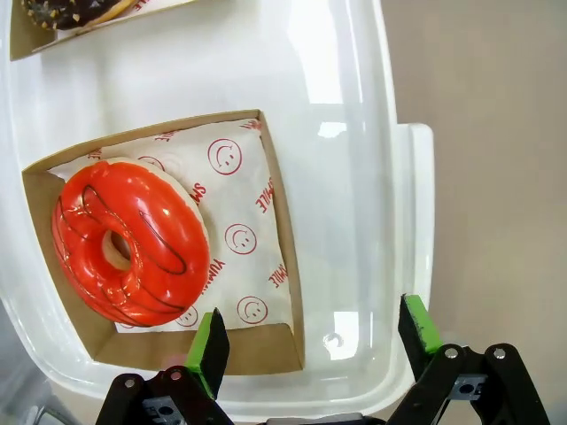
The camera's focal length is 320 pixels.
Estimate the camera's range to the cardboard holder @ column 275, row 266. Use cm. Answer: 16.7 cm.
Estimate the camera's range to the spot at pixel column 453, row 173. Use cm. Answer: 15.6 cm.
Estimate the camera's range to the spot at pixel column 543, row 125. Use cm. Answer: 14.3 cm.
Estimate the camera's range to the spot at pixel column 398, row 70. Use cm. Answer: 14.3 cm.
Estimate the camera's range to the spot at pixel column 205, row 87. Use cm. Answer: 14.5 cm.
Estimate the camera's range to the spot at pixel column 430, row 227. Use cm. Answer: 13.8 cm.
